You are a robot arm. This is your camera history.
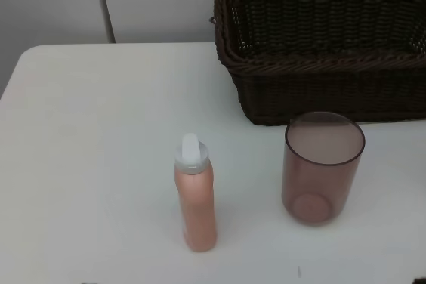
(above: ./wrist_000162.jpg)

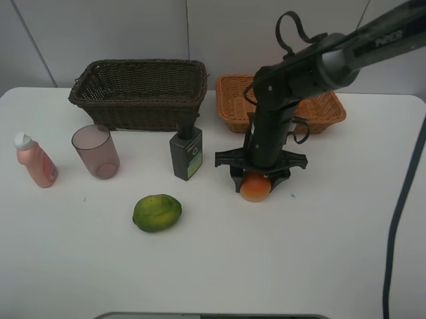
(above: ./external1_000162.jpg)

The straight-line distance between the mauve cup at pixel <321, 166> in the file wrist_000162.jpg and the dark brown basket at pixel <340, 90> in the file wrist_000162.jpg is 15 centimetres.
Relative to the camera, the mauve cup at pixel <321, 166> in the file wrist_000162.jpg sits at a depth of 38 centimetres.
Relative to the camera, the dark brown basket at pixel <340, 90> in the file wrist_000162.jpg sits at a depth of 50 centimetres.
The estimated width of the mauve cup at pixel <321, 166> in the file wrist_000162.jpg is 6 centimetres.
